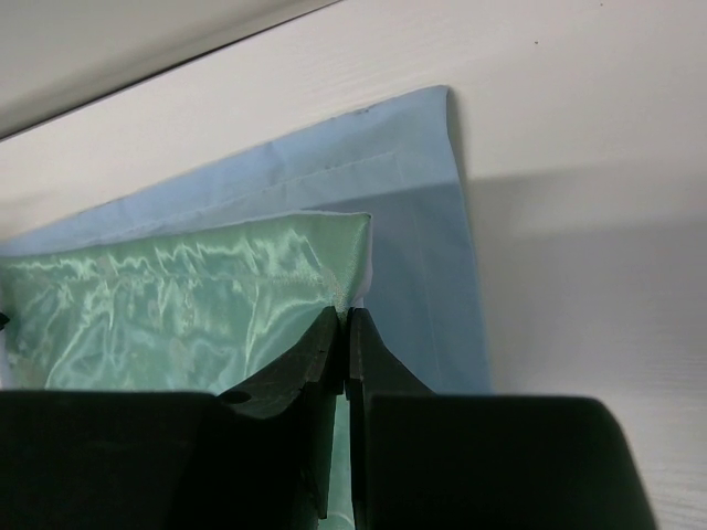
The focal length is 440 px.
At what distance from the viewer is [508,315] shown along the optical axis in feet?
0.751

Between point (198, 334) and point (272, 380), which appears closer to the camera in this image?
point (272, 380)

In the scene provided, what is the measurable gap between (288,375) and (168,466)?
57 mm

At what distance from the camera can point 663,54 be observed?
0.625 feet

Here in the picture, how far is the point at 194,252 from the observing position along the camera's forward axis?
31.5 centimetres

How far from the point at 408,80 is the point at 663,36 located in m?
0.121

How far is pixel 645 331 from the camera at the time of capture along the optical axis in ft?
0.660

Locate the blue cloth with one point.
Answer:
[420, 221]

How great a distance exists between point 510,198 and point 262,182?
163mm

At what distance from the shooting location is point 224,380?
1.015ft

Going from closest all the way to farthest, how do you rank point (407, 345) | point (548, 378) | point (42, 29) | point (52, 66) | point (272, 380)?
point (272, 380) → point (548, 378) → point (407, 345) → point (42, 29) → point (52, 66)

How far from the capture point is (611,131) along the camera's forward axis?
0.661ft

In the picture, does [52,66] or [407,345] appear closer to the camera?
[407,345]

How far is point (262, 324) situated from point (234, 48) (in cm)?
19.2

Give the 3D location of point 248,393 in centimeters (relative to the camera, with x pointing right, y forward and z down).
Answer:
(-2.0, 7.7, 2.3)

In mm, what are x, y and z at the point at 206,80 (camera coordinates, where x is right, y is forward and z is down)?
(-114, 313, -132)

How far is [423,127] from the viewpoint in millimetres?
242

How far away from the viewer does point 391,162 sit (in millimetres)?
252
